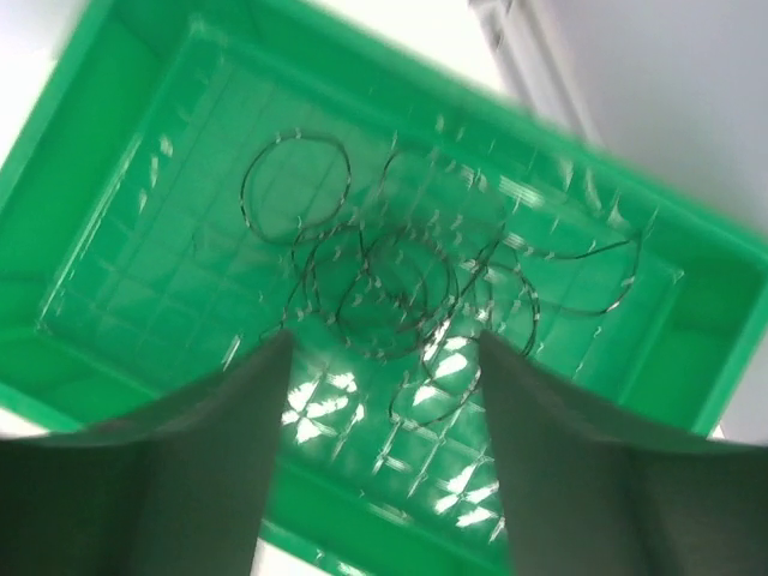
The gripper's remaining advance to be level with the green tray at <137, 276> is 0.11 metres.
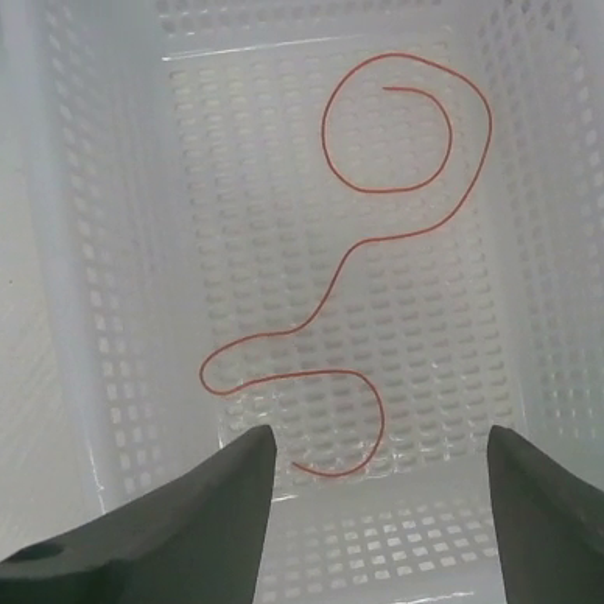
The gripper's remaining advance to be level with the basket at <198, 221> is 0.22 metres.
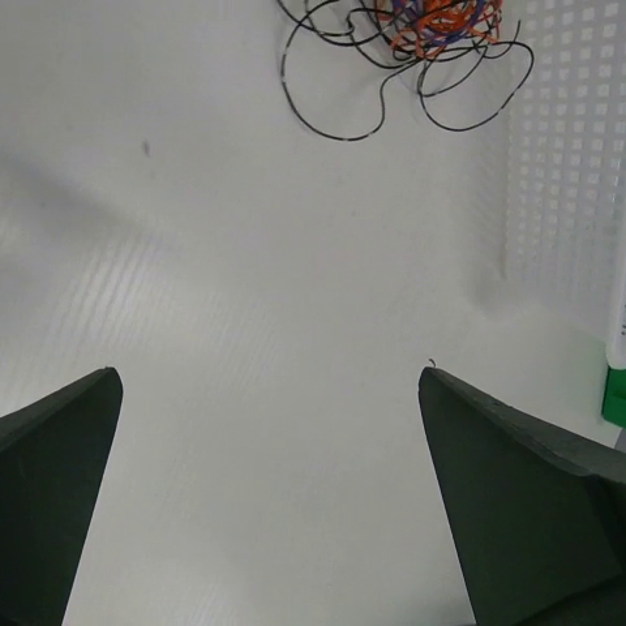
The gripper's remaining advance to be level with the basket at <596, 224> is 0.17 metres.
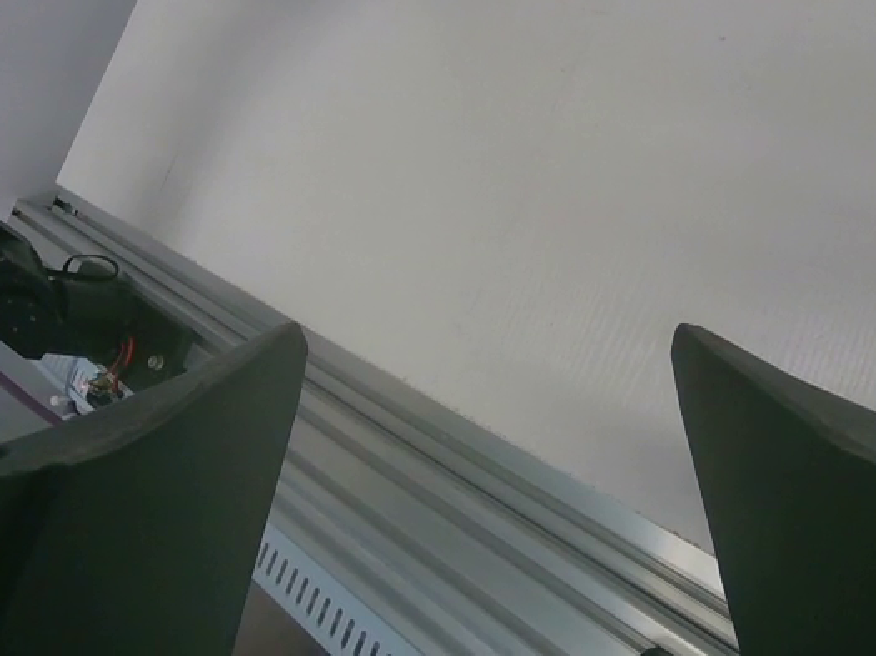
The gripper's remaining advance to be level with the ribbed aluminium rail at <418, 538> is 0.03 metres.
